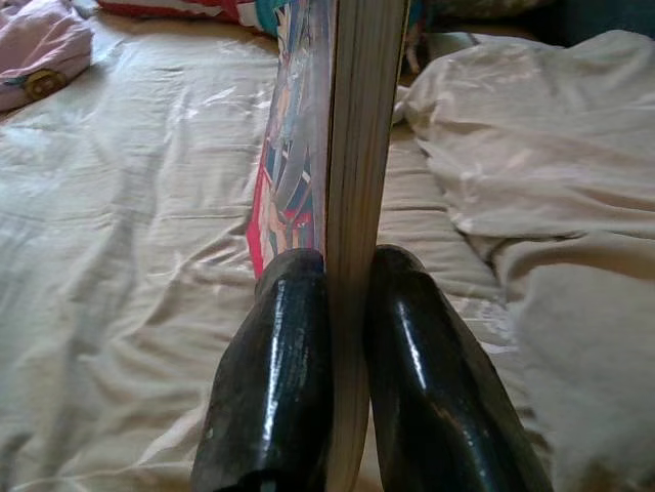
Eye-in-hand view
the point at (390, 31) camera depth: 0.066 metres
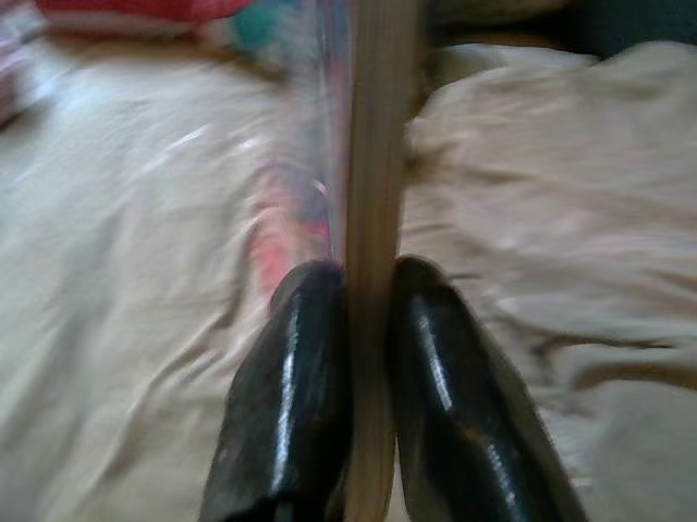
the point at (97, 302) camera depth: 0.428 metres
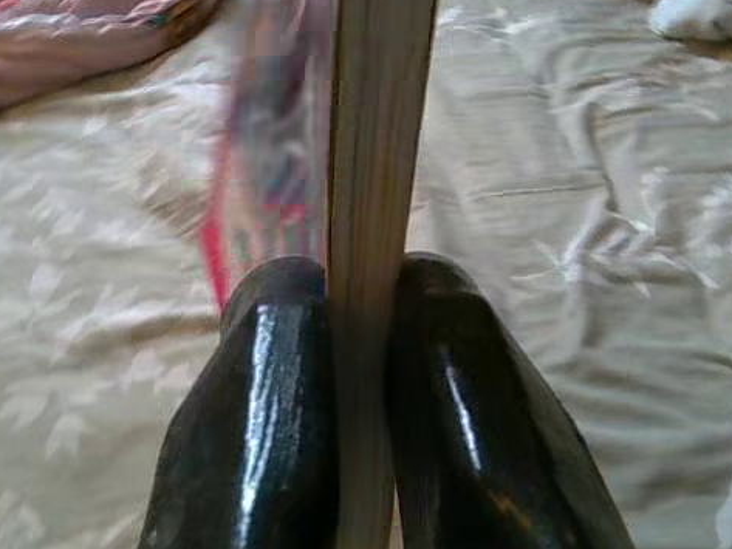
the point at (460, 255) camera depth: 0.477 metres
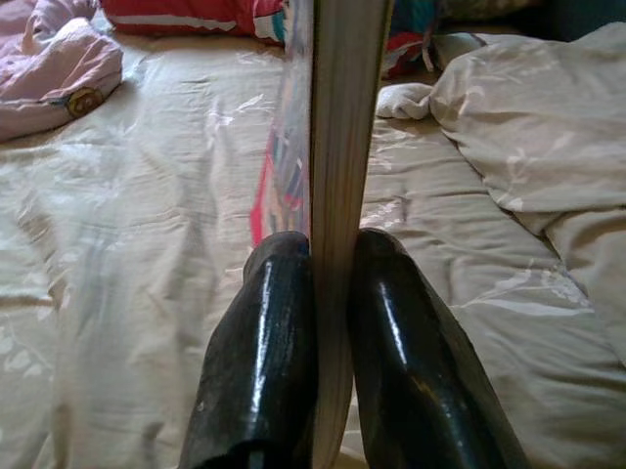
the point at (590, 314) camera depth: 0.406 metres
